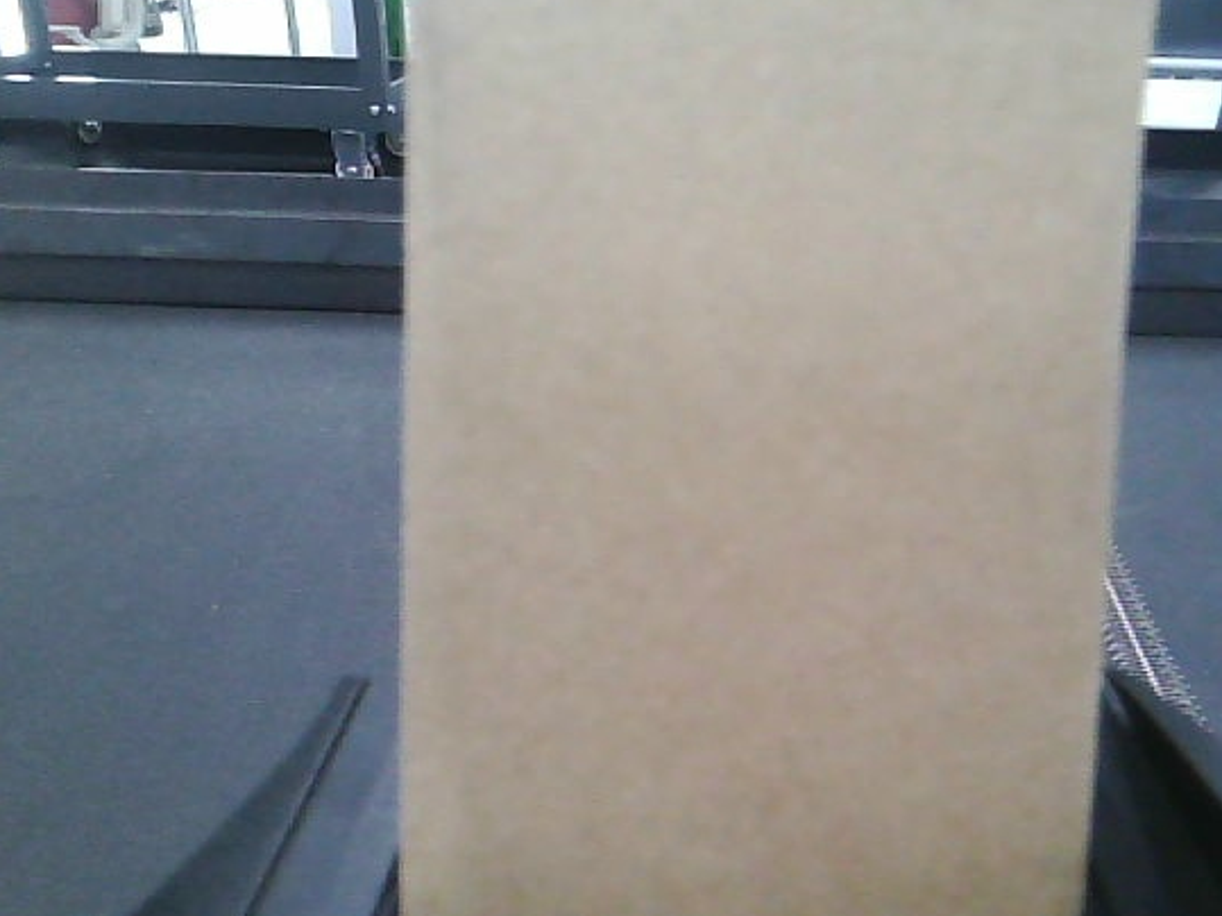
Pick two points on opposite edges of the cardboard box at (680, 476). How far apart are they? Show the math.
Actual span ~ 5.1 cm
Endpoints: (404, 473), (1114, 482)
Apparent span = sqrt((1114 - 404)**2 + (482 - 473)**2) = 710 px
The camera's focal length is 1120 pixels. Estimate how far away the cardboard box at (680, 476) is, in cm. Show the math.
Distance = focal length * actual span / apparent span = 1120 * 5.1 / 710 = 8.0 cm
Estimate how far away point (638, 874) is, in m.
0.083
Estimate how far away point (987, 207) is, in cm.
7.6
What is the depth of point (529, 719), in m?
0.080
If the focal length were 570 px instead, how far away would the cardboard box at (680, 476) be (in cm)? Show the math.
Distance = focal length * actual span / apparent span = 570 * 5.1 / 710 = 4.1 cm
